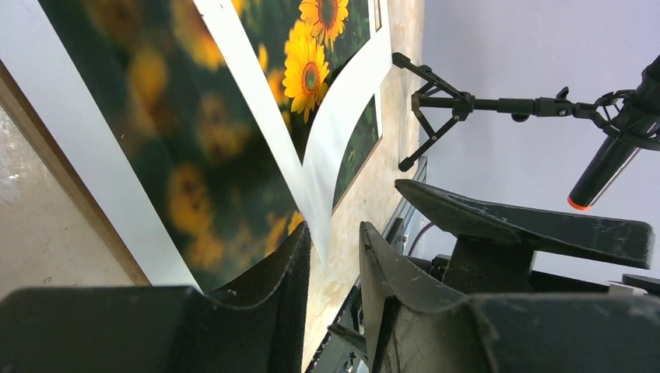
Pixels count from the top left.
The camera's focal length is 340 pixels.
<question>Looking at this photo, what's the depth of the spot at x=595, y=32?
A. 49.1 cm B. 23.0 cm</question>
<answer>A</answer>
<question>The spot at x=519, y=120 is how far from the camera?
A. 43.4 cm B. 179.3 cm C. 69.6 cm D. 111.7 cm</question>
<answer>A</answer>
<question>Give me the difference in range between the spot at x=197, y=29 and the spot at x=219, y=315, the first being farther.
A. 31.3 cm B. 10.0 cm C. 17.7 cm D. 55.3 cm</question>
<answer>B</answer>
<question>Depth of the spot at x=256, y=290 from the viewer?
A. 7.4 cm B. 15.3 cm</question>
<answer>A</answer>
<question>Depth to the spot at x=313, y=161, please.
A. 71.9 cm B. 42.2 cm C. 14.6 cm D. 24.8 cm</question>
<answer>D</answer>
<question>the camera and the spot at x=173, y=203 more than 19 cm apart?
A. No B. Yes</question>
<answer>A</answer>
